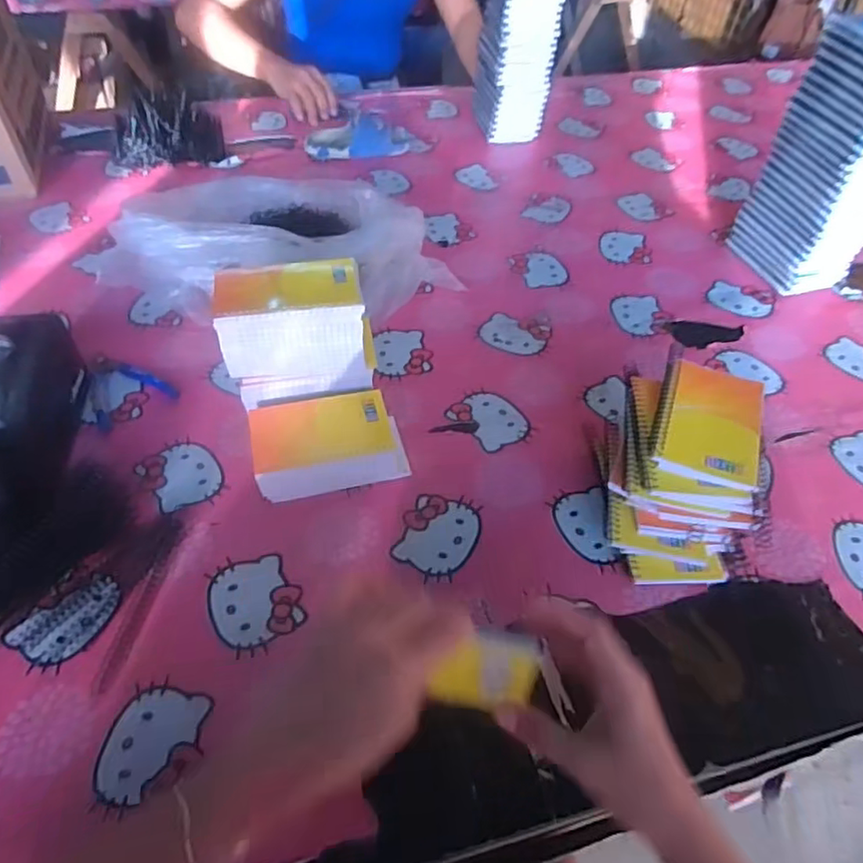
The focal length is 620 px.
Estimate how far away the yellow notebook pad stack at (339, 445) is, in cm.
59.7
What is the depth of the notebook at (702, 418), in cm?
53.9
